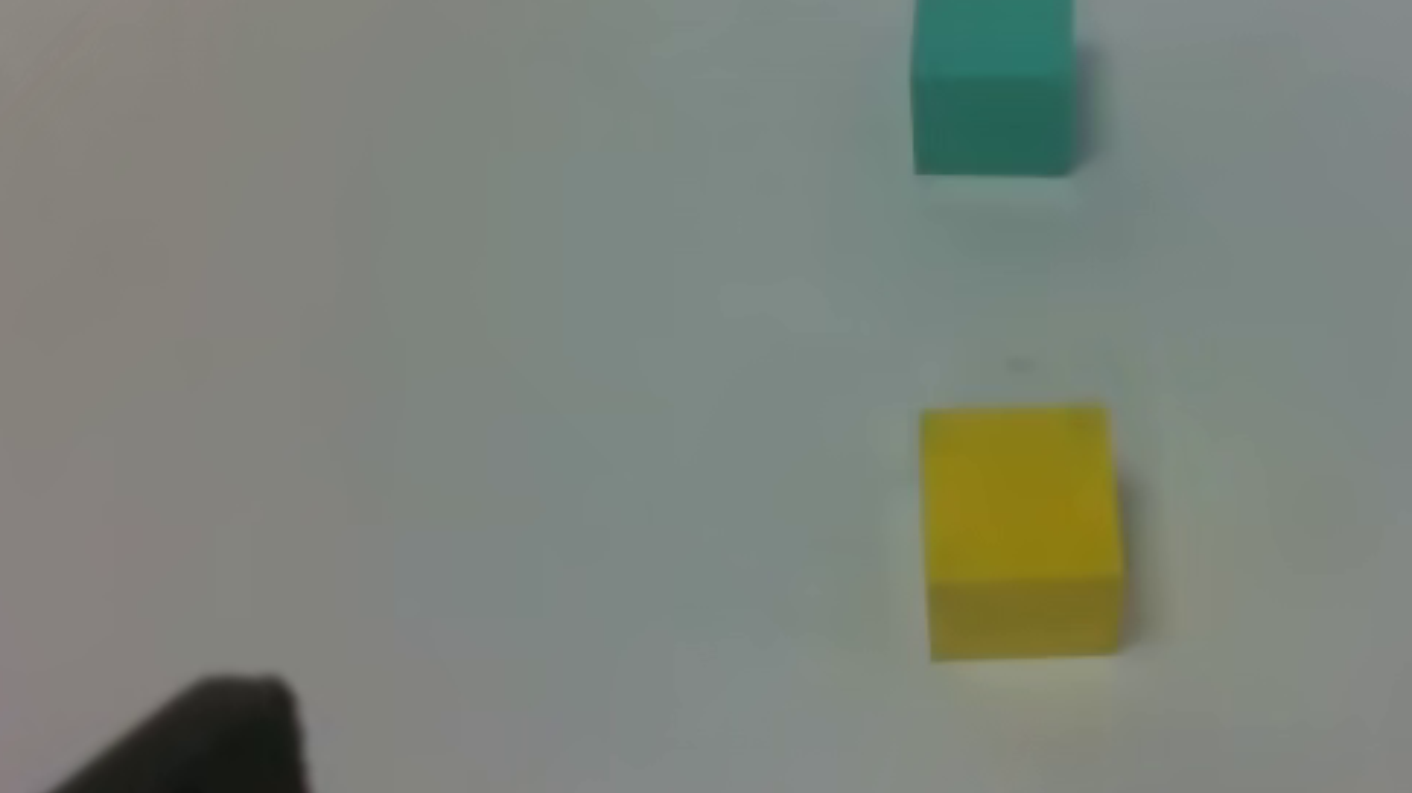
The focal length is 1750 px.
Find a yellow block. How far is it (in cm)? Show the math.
Position in the image: (1022, 526)
Edge pixels: (1020, 409), (1029, 657)
Apparent size = sqrt((1029 - 1020)^2 + (657 - 409)^2) = 248 px
Actual size: about 5.2 cm
Distance = focal length * actual size / apparent size = 1750 * 5.2 / 248 = 36.7 cm
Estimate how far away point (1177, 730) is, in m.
0.361
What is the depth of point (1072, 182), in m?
0.454
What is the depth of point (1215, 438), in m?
0.404
